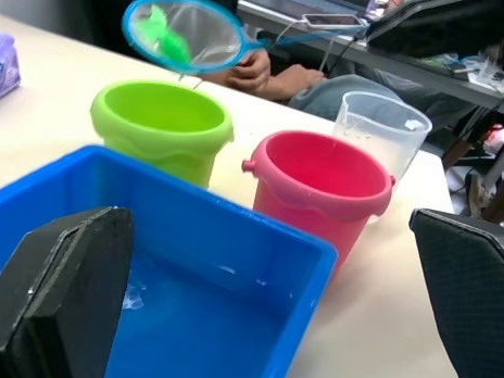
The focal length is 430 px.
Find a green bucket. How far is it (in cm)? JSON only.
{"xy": [190, 135], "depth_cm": 31.4}
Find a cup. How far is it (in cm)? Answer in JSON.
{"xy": [388, 129], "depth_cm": 37.0}
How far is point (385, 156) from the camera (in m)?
0.39
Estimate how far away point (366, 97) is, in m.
0.44
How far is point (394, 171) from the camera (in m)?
0.40
